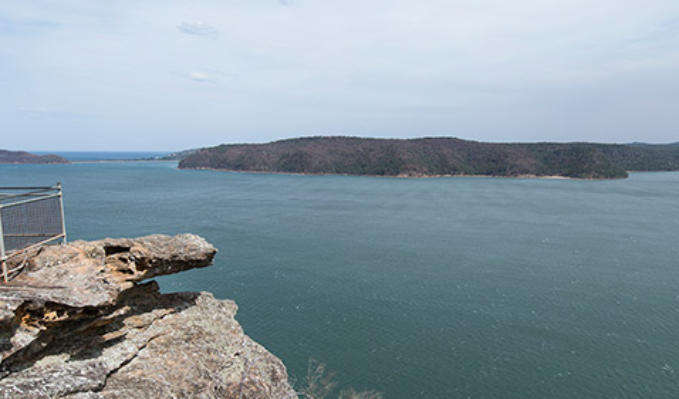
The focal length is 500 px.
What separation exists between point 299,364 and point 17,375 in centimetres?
1550

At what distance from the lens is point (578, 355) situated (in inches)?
926

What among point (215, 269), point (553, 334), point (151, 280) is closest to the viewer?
point (151, 280)

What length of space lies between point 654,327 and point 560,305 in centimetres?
497

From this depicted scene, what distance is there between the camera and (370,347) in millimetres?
24103

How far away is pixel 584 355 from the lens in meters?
23.5

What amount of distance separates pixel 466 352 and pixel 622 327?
986 centimetres

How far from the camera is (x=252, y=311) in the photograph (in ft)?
93.1

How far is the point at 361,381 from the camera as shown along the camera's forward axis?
20.9 meters

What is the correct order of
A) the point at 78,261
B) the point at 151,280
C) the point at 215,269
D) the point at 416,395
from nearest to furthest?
the point at 78,261 < the point at 151,280 < the point at 416,395 < the point at 215,269

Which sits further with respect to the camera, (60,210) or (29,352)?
(60,210)

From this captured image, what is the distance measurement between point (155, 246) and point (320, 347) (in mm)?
14581

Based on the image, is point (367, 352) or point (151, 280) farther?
point (367, 352)

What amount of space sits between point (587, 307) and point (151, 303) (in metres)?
26.9

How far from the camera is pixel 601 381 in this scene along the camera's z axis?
21.2 m

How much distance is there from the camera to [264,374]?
38.4 ft

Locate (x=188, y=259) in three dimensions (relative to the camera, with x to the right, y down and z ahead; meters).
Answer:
(-3.45, 1.40, 11.43)

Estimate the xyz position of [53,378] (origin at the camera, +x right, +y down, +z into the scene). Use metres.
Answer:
(-4.38, 2.77, 7.53)

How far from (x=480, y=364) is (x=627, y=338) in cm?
880

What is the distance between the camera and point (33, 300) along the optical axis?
8012 mm

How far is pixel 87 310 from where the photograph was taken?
8890 millimetres

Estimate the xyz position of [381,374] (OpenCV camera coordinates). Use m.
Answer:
(1.85, 7.75, 21.57)

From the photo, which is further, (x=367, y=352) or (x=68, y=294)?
(x=367, y=352)
